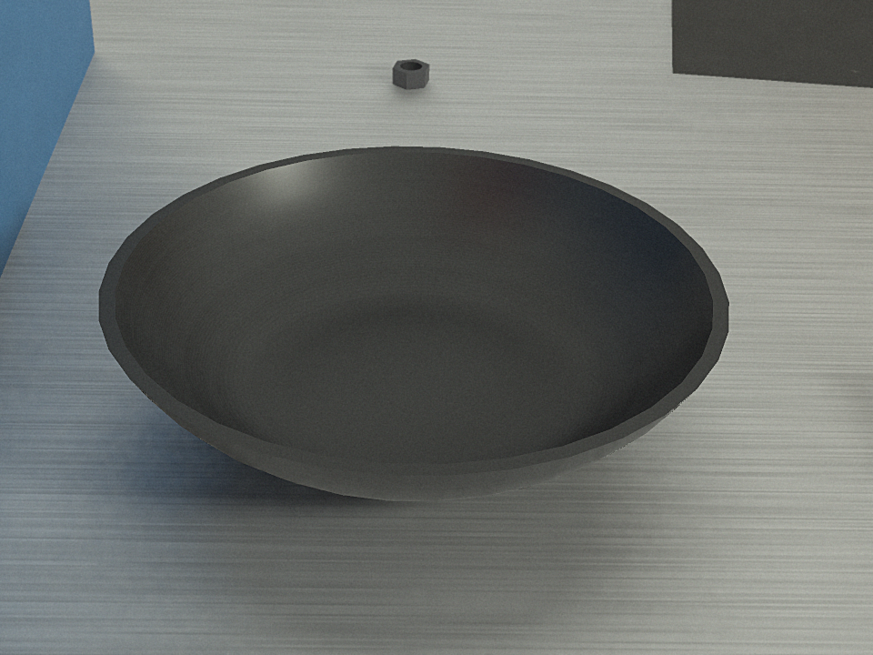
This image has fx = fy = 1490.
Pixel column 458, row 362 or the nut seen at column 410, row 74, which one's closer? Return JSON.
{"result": "pixel column 458, row 362"}
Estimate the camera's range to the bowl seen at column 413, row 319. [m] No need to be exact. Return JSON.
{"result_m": 0.31}
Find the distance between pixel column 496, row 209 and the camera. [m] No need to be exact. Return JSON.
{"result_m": 0.33}
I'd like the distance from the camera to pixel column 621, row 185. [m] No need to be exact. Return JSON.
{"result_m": 0.38}
